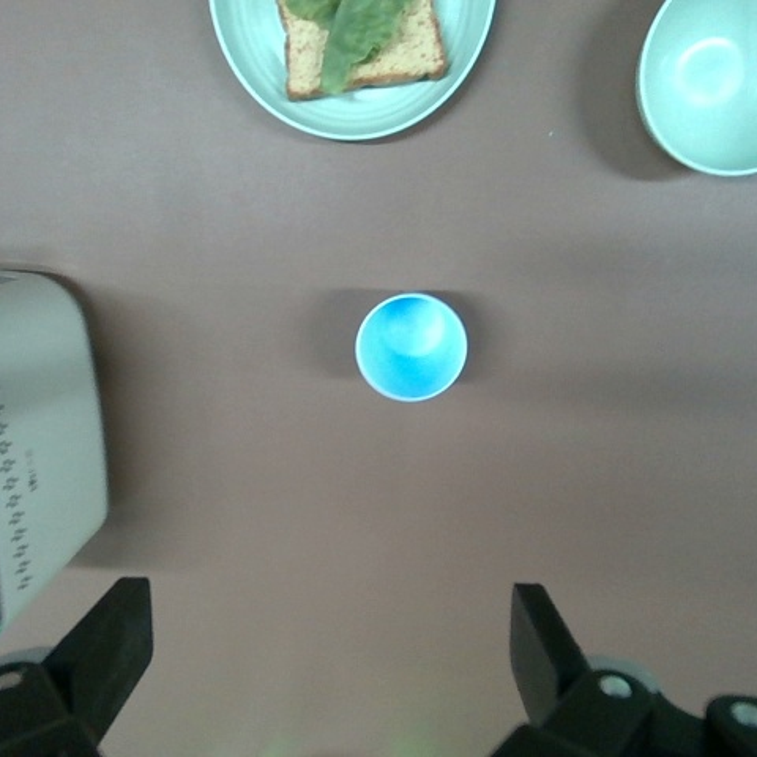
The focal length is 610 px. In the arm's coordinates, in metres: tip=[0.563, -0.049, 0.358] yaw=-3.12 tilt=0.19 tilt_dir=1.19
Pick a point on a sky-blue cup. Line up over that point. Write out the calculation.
Sky-blue cup: at (413, 338)
Where the gripper would land: (389, 349)
Error right in the image: about 0.019 m
Error up in the image: about 0.009 m
Image right, in the arm's axes = (cos(yaw), sin(yaw)) = (cos(-3.12), sin(-3.12)) = (-1.000, -0.022)
Image up, in the arm's axes = (-sin(yaw), cos(yaw)) = (0.022, -1.000)
Move = error right * image right + error up * image up = 0.019 * (-1.000, -0.022) + 0.009 * (0.022, -1.000) = (-0.019, -0.009) m
Goal = tip + move = (0.563, -0.049) + (-0.019, -0.009) = (0.544, -0.058) m
Distance to move = sqrt((-0.019)^2 + (-0.009)^2) = 0.021 m
Lined up before moving (within 0.02 m)? 0.021 >= 0.02, so no
